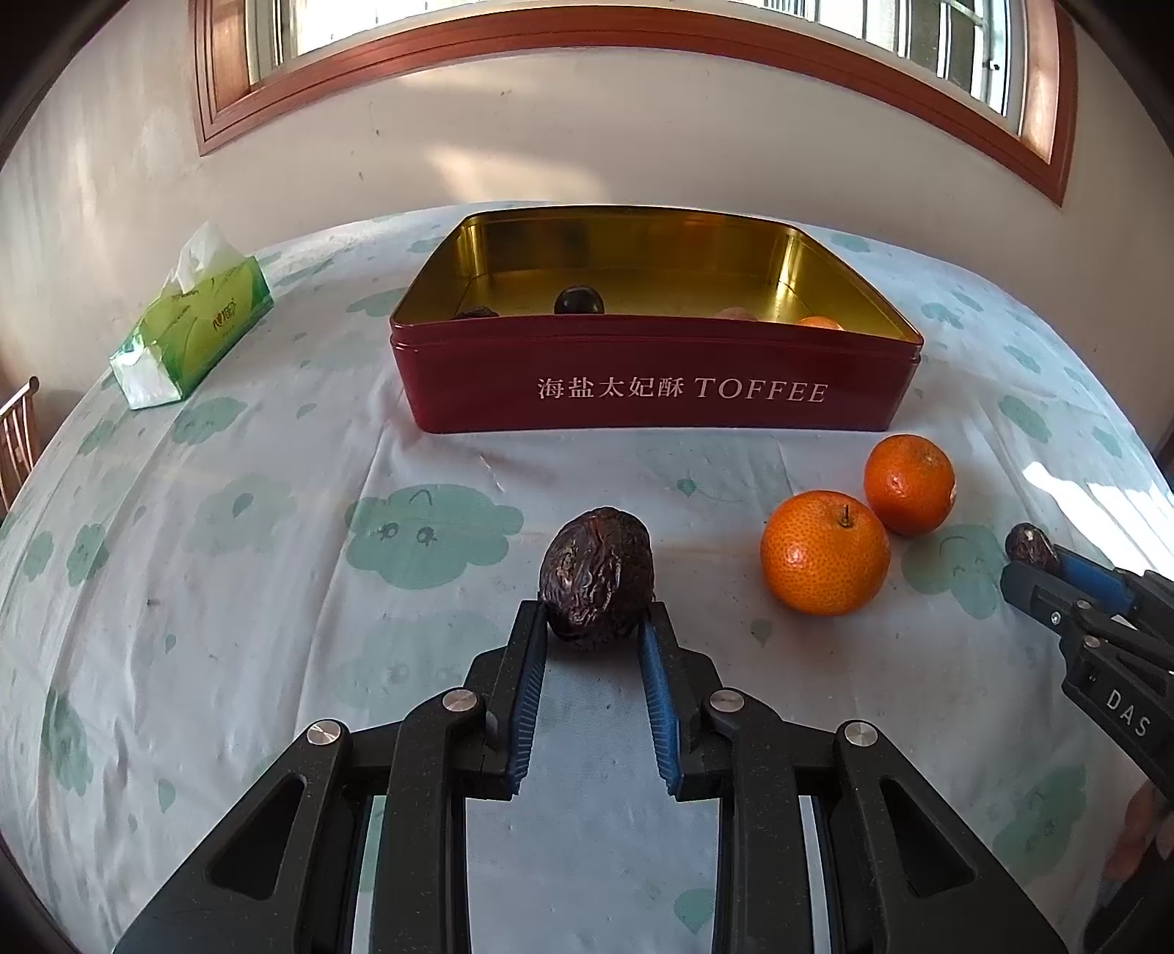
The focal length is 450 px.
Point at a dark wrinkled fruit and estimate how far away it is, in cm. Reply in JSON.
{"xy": [594, 568], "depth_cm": 10.7}
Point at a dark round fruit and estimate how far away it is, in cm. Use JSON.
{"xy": [579, 298], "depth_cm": 22.2}
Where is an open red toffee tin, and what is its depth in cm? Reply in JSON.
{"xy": [661, 390], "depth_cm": 17.2}
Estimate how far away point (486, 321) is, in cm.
14.7
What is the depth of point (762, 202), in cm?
51.0
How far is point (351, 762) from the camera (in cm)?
6.0
